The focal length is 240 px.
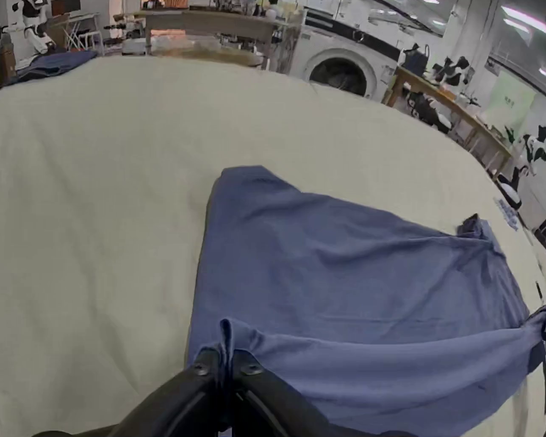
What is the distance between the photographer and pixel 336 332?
193mm

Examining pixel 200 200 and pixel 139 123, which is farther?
pixel 139 123

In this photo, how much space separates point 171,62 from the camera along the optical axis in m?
0.620

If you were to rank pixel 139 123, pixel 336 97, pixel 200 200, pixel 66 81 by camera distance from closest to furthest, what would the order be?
pixel 200 200 → pixel 139 123 → pixel 66 81 → pixel 336 97

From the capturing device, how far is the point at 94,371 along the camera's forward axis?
0.360 feet

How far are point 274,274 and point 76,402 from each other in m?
0.192

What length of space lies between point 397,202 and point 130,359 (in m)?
0.406

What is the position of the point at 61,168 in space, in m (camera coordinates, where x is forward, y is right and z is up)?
(0.213, -0.251, 0.071)

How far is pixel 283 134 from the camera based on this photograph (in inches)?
15.68

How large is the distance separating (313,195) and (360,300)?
0.444 feet

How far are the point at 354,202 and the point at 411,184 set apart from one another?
20.2 cm

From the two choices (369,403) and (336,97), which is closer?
(369,403)

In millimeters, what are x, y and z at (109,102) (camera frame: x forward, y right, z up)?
(348, -287, 230)

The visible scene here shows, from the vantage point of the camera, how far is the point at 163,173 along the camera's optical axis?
0.255m

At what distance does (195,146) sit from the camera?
307 millimetres

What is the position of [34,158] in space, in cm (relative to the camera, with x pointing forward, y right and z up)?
(20.9, -31.3, 9.6)

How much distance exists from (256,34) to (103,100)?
3.932 ft

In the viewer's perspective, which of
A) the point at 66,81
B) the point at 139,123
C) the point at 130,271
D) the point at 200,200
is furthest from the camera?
the point at 66,81

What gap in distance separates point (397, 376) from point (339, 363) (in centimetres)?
6.4

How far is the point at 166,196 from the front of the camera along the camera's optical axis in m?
0.234

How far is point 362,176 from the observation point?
0.381 metres

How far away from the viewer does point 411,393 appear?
152 mm
